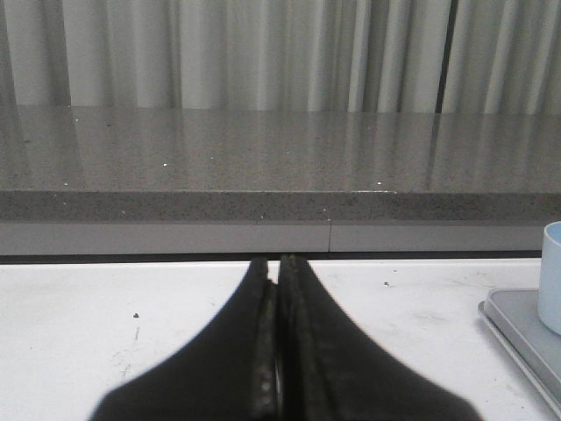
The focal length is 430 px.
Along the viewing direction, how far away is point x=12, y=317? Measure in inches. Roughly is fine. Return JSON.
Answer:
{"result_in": 17}
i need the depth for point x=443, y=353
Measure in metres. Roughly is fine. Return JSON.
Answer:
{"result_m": 0.40}
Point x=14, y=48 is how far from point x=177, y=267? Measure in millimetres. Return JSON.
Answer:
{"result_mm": 754}
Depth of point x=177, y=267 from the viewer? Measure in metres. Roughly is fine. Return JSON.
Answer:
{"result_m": 0.53}
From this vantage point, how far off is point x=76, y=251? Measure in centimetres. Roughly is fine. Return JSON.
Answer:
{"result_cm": 54}
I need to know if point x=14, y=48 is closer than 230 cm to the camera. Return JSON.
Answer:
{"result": true}
